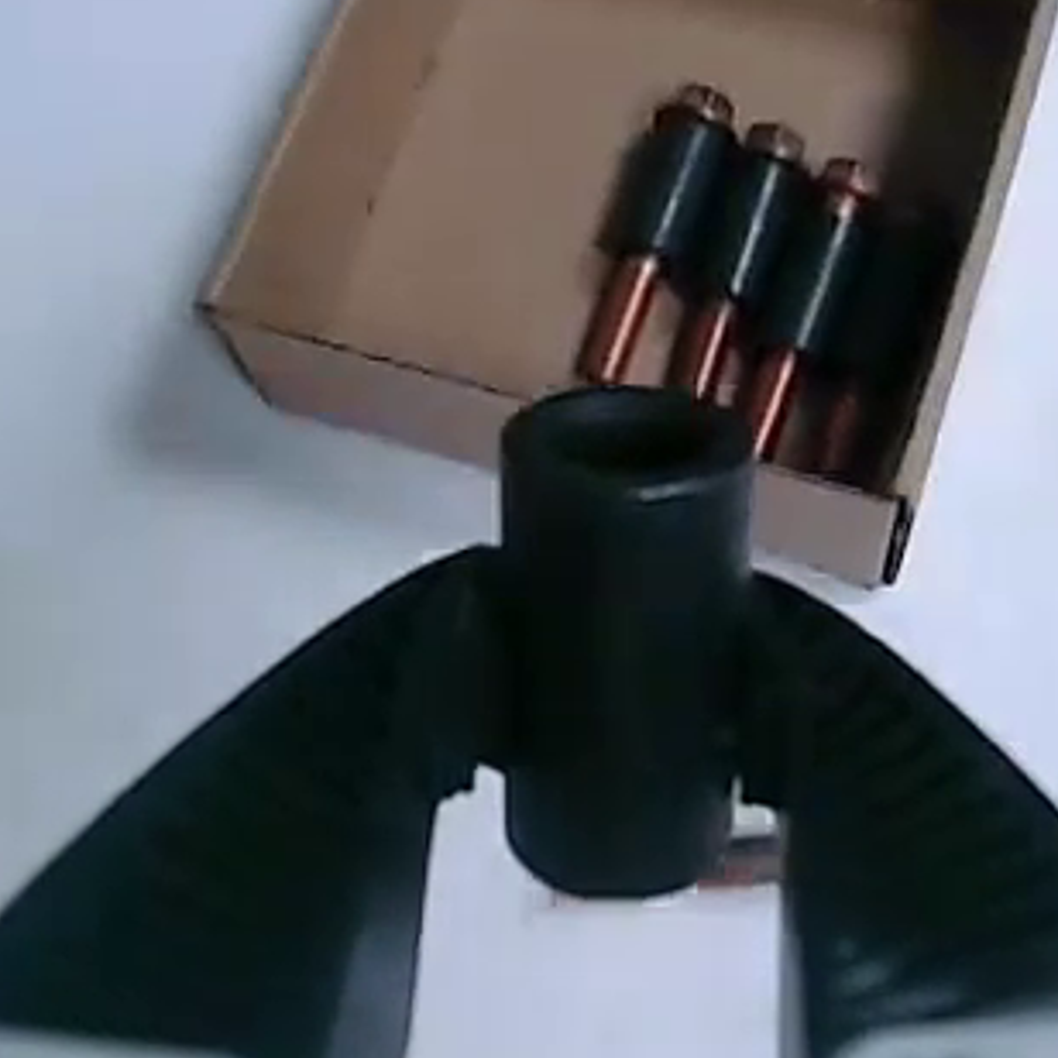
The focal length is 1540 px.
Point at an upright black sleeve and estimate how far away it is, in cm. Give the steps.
Pixel: (623, 626)
Edge pixels: (601, 899), (636, 385)
Span in pixels = √((636 - 601)² + (899 - 385)²) = 515 px
True span ≈ 4.4 cm
Depth = focal length × true span / span in pixels = 1540 × 4.4 / 515 = 13.2 cm
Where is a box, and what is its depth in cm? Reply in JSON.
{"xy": [369, 163], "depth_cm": 36.6}
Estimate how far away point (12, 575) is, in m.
0.336
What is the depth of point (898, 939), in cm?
9.0
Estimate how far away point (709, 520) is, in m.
0.122
